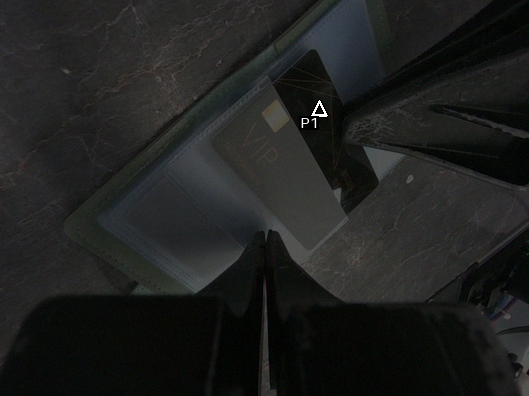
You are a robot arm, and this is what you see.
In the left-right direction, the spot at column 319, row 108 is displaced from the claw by 24mm to the right.
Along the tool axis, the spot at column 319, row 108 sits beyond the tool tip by 39mm.
